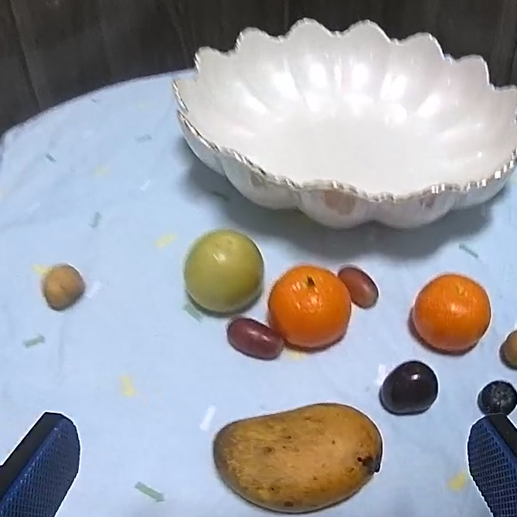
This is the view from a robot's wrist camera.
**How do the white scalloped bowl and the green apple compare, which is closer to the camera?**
The green apple

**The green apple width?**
Approx. 1.8 inches

